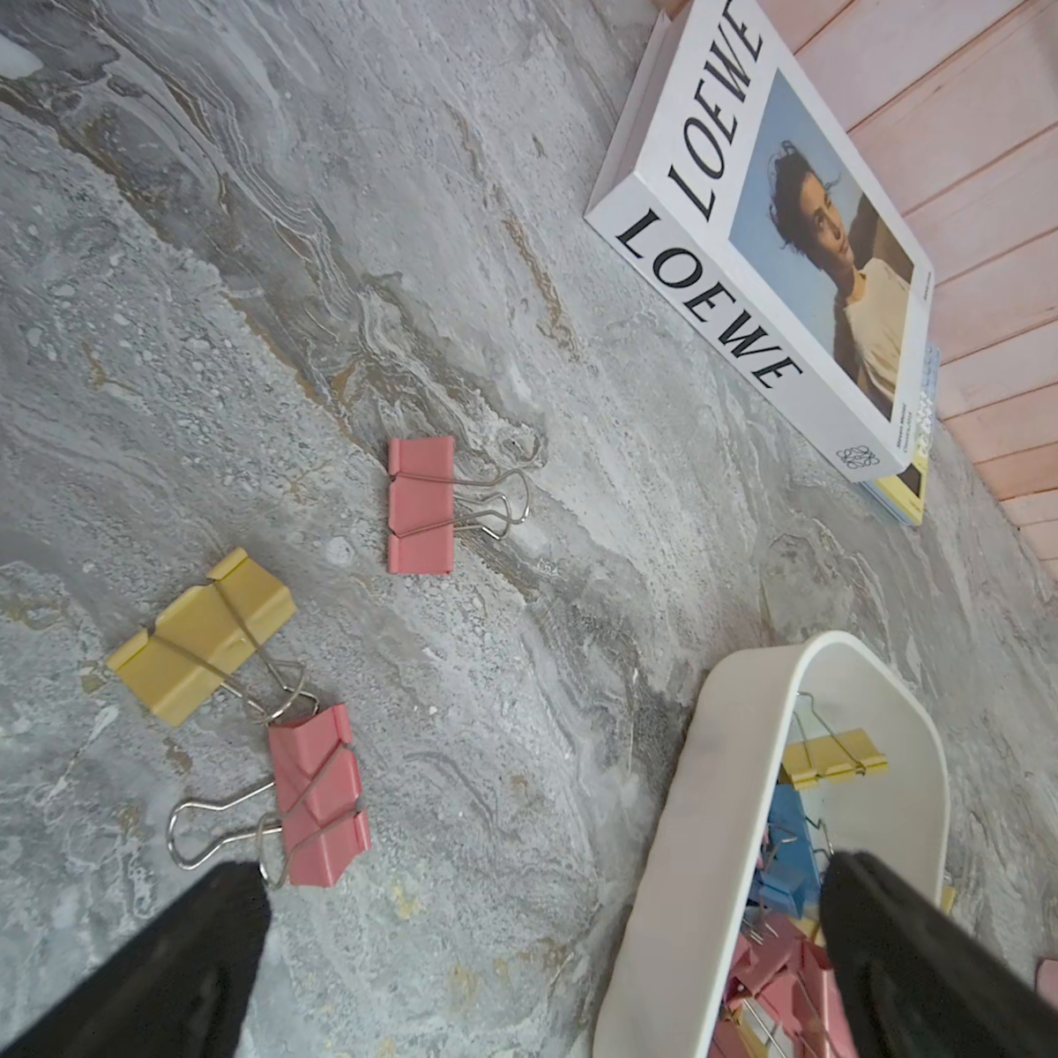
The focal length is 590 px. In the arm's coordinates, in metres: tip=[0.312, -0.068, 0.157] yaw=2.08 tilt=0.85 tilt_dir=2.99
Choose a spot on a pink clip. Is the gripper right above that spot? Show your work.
Pink clip: at (320, 787)
Going straight down, the gripper lands at: (327, 758)
Error right in the picture ≈ -0.001 m
Error up in the picture ≈ -0.008 m
Picture right, in the arm's axes = (cos(yaw), sin(yaw)) = (cos(2.08), sin(2.08)) = (-0.487, 0.873)
Picture up, in the arm's axes = (-sin(yaw), cos(yaw)) = (-0.873, -0.487)
Move = error right × picture right + error up × picture up = -0.001 × (-0.487, 0.873) + (-0.008) × (-0.873, -0.487) = (0.007, 0.003) m
New position = tip + move = (0.312, -0.068) + (0.007, 0.003) = (0.319, -0.065) m
Distance to move = √(0.007² + 0.003²) = 0.008 m
Lined up (within 0.02 m)? 0.008 < 0.02, so yes
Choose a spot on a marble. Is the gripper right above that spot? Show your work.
Marble: at (96, 299)
Going straight down, the gripper lands at: (327, 758)
Error right in the picture ≈ -0.075 m
Error up in the picture ≈ 0.138 m
Picture right, in the arm's axes = (cos(yaw), sin(yaw)) = (cos(2.08), sin(2.08)) = (-0.487, 0.873)
Picture up, in the arm's axes = (-sin(yaw), cos(yaw)) = (-0.873, -0.487)
Move = error right × picture right + error up × picture up = -0.075 × (-0.487, 0.873) + 0.138 × (-0.873, -0.487) = (-0.084, -0.133) m
New position = tip + move = (0.312, -0.068) + (-0.084, -0.133) = (0.228, -0.201) m
Distance to move = √((-0.084)² + (-0.133)²) = 0.157 m
Lined up (within 0.02 m)? 0.157 ≥ 0.02, so no
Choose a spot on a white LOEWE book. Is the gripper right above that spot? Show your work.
White LOEWE book: at (743, 207)
Going straight down, the gripper lands at: (327, 758)
Error right in the picture ≈ 0.200 m
Error up in the picture ≈ 0.256 m
Picture right, in the arm's axes = (cos(yaw), sin(yaw)) = (cos(2.08), sin(2.08)) = (-0.487, 0.873)
Picture up, in the arm's axes = (-sin(yaw), cos(yaw)) = (-0.873, -0.487)
Move = error right × picture right + error up × picture up = 0.200 × (-0.487, 0.873) + 0.256 × (-0.873, -0.487) = (-0.321, 0.050) m
New position = tip + move = (0.312, -0.068) + (-0.321, 0.050) = (-0.009, -0.018) m
Distance to move = √((-0.321)² + 0.050²) = 0.325 m
Lined up (within 0.02 m)? 0.325 ≥ 0.02, so no
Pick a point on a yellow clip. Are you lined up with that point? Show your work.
Yellow clip: at (197, 633)
Going straight down, the gripper lands at: (327, 758)
Error right in the picture ≈ -0.040 m
Error up in the picture ≈ 0.039 m
Picture right, in the arm's axes = (cos(yaw), sin(yaw)) = (cos(2.08), sin(2.08)) = (-0.487, 0.873)
Picture up, in the arm's axes = (-sin(yaw), cos(yaw)) = (-0.873, -0.487)
Move = error right × picture right + error up × picture up = -0.040 × (-0.487, 0.873) + 0.039 × (-0.873, -0.487) = (-0.015, -0.054) m
New position = tip + move = (0.312, -0.068) + (-0.015, -0.054) = (0.297, -0.122) m
Distance to move = √((-0.015)² + (-0.054)²) = 0.056 m
Lined up (within 0.02 m)? 0.056 ≥ 0.02, so no
